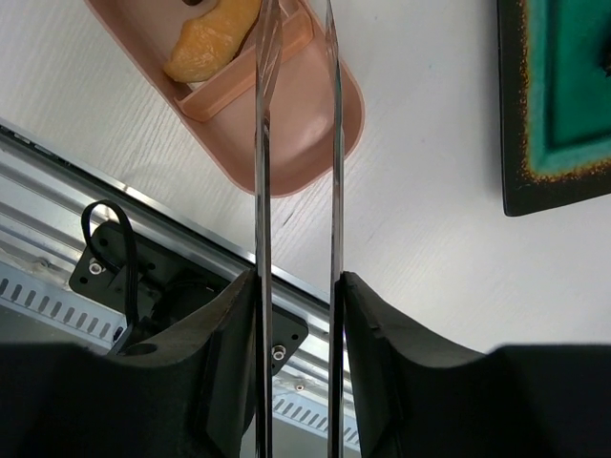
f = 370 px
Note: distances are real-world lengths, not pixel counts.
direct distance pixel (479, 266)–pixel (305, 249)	164 mm
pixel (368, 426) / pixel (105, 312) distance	299 mm
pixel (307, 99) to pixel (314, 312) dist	188 mm
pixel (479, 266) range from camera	343 mm
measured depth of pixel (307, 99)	266 mm
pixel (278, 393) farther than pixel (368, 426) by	282 mm
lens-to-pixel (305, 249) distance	319 mm
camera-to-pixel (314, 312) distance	347 mm
